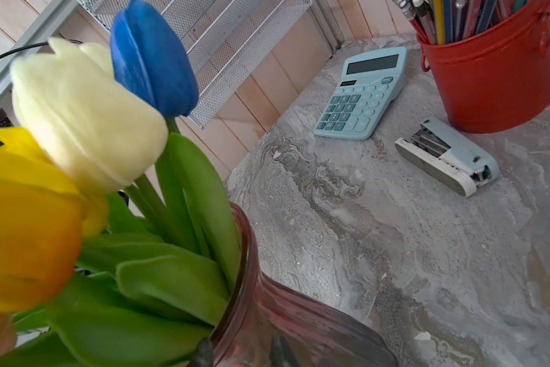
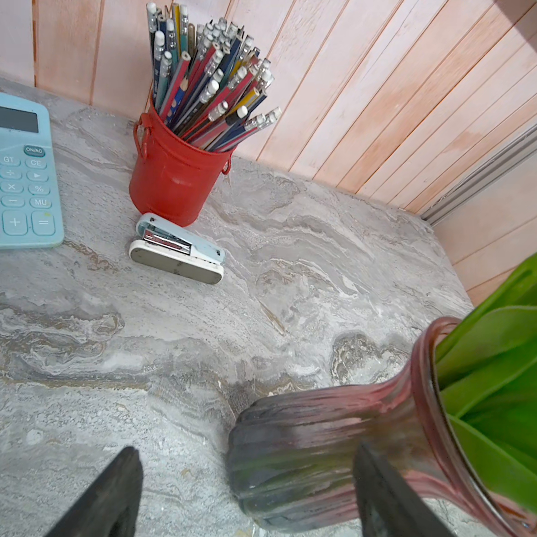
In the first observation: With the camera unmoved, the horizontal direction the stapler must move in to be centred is left.
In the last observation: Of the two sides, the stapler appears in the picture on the left.
